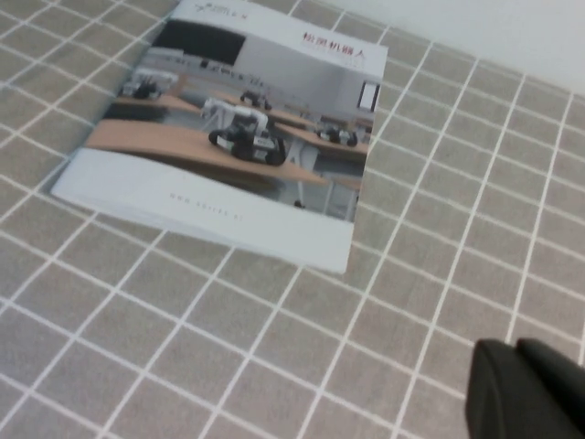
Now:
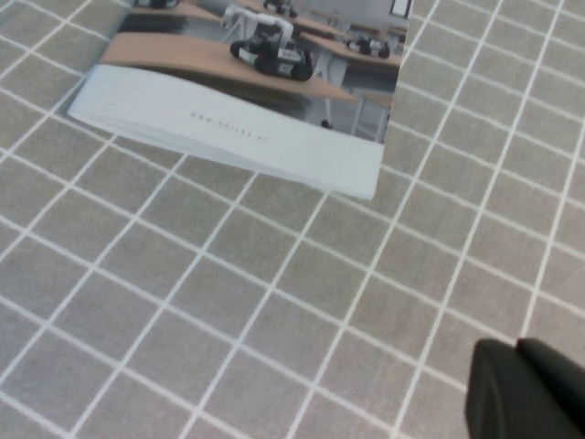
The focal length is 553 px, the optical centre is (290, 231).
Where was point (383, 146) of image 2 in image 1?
[353, 225]
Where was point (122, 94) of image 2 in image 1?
[106, 175]
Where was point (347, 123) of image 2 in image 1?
[319, 204]
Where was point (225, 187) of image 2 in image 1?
[203, 261]
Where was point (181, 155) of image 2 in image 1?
[160, 231]
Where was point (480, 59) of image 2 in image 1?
[441, 149]
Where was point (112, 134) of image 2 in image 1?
[94, 212]
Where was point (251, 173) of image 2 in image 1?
[228, 248]
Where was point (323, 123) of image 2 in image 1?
[296, 203]
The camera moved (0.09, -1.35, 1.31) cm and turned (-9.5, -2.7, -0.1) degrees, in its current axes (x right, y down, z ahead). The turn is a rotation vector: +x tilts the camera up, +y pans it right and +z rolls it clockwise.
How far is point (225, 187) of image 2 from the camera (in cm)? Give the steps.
In image 1: (203, 261)
Lens distortion: small
Without the rotation = (203, 261) rotated by (9.5, 2.7, 0.1) degrees = (229, 169)
Shift in y = 169 - 187 = -18 px
Pixels from centre = 169 - 231 = -62 px
Depth = (focal length * move down - pixels from centre * move ahead) / shift = (553 * (-1.35) - (-62) * 1.31) / (-18) = (-746.55 - (-81.22)) / (-18) = -665.33 / (-18) = 37.0 cm
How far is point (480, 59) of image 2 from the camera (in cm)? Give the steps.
In image 1: (441, 149)
Lens distortion: small
Without the rotation = (441, 149) rotated by (9.5, 2.7, 0.1) degrees = (476, 50)
Shift in y = 50 - 59 = -9 px, too small to triangulate
Estimated depth ≈ 44.7 cm
